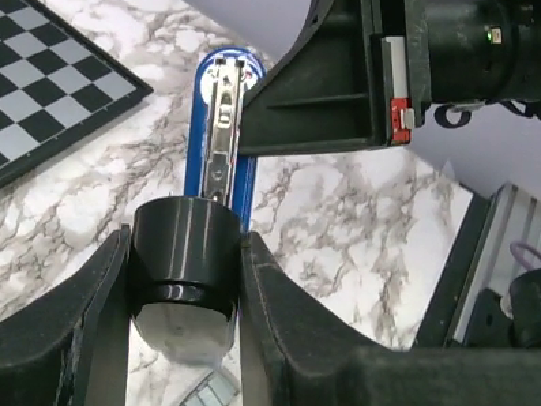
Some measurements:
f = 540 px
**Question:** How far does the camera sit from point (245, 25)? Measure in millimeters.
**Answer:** Approximately 809 millimeters.

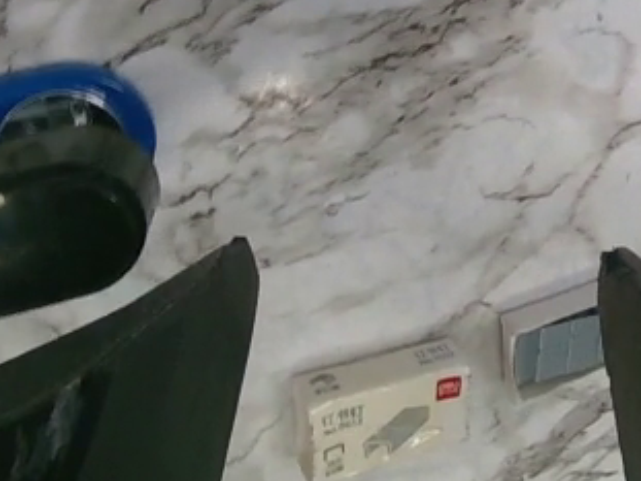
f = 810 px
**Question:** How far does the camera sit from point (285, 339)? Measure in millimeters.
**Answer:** Approximately 251 millimeters.

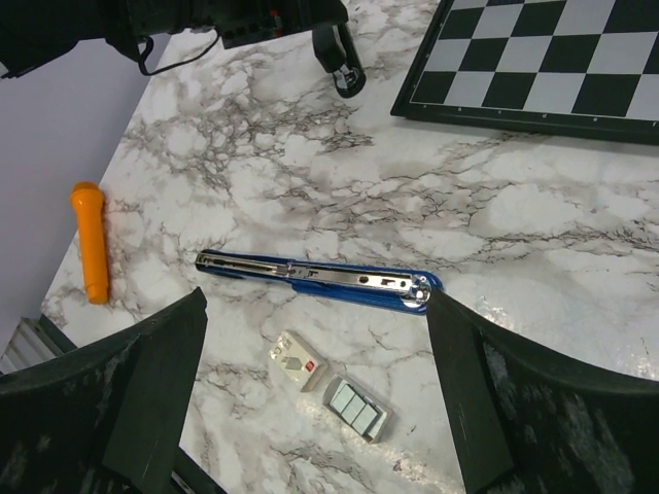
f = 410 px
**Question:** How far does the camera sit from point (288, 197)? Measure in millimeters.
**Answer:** Approximately 465 millimeters.

